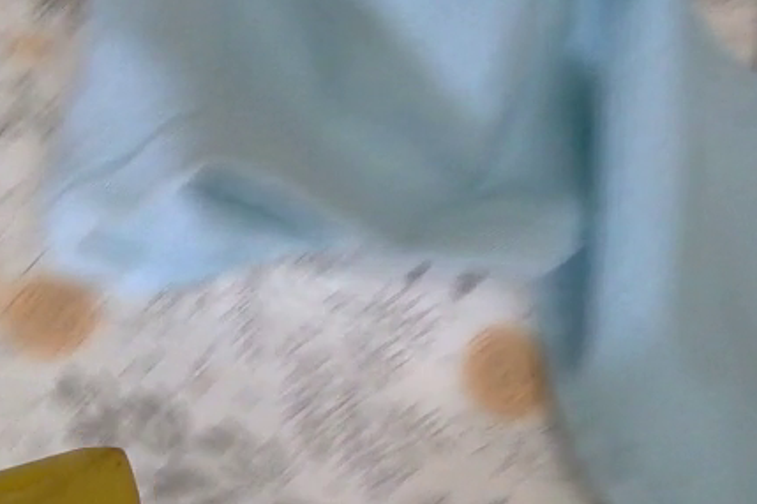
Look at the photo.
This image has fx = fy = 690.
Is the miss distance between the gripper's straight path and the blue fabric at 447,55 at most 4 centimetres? Yep.
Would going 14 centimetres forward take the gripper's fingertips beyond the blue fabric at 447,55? Nope.
